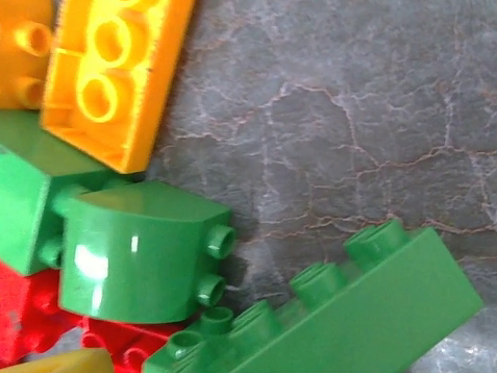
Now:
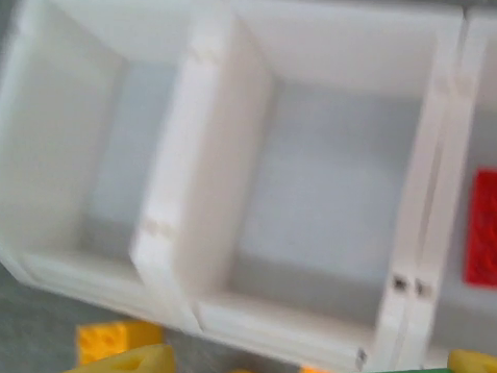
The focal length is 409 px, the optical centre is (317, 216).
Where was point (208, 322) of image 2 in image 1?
out of view
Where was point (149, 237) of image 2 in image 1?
out of view
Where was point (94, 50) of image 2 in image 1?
out of view
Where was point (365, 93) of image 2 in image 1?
out of view
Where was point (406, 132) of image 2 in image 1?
out of view
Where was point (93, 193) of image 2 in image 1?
out of view
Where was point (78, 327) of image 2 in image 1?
out of view
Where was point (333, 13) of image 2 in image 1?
out of view
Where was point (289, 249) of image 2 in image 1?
out of view
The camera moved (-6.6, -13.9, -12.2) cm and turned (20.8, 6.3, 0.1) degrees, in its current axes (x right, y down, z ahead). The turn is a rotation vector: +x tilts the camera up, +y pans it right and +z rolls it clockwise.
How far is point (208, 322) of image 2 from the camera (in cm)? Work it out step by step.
In image 1: out of view, so can't triangulate
Estimated depth ≈ 22.3 cm
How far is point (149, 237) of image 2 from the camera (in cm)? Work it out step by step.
In image 1: out of view, so can't triangulate
Estimated depth ≈ 19.5 cm
